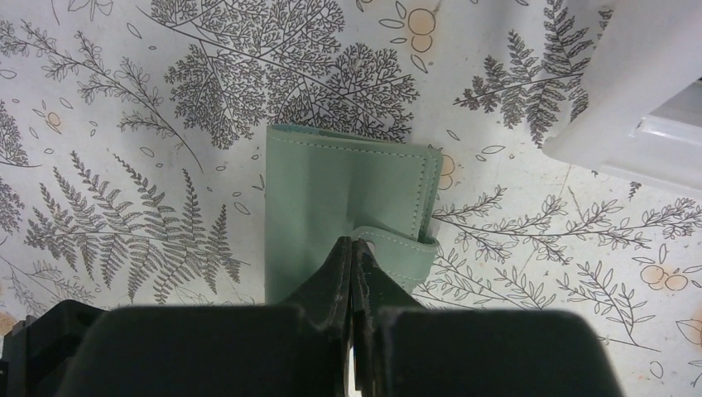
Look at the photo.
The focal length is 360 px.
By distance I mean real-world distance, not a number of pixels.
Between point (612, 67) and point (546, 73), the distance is 3.2 cm.
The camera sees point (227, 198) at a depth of 19.1 cm.
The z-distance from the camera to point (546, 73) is 13.9 cm.
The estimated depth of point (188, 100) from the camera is 17.5 cm.
